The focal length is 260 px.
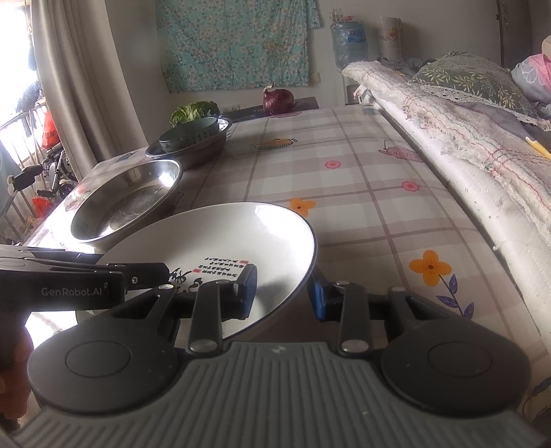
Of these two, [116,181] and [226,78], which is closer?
[116,181]

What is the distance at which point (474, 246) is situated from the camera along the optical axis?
0.181m

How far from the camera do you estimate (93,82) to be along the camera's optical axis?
1322 mm

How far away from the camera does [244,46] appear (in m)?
1.771

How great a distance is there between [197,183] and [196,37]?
6.598 feet

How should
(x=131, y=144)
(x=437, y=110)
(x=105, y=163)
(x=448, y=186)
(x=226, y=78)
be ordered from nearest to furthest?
(x=448, y=186) → (x=437, y=110) → (x=105, y=163) → (x=131, y=144) → (x=226, y=78)

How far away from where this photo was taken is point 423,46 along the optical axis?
155.4 centimetres

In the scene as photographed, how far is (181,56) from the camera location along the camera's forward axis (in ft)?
5.858

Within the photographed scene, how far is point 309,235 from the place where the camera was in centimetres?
15.2

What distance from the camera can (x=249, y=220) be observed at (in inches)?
7.86

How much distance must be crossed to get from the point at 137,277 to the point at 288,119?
47.1 cm

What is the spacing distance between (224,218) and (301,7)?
6.907ft

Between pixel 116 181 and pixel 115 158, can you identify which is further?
pixel 115 158

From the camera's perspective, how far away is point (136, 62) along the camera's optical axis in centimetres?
150.7

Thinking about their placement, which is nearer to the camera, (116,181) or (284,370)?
(284,370)

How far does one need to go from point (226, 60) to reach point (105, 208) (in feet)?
6.370

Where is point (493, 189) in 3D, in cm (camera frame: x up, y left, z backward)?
(2.1, -21.2, -18.8)

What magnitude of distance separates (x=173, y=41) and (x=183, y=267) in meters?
2.273

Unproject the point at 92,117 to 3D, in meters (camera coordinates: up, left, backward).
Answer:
(0.630, 1.259, -1.317)

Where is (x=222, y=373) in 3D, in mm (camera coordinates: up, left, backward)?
(-35, 12, -46)

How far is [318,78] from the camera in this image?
1.918 meters

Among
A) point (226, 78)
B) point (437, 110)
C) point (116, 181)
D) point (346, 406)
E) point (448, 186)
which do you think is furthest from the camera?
point (226, 78)

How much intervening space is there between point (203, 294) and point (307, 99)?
0.864 metres
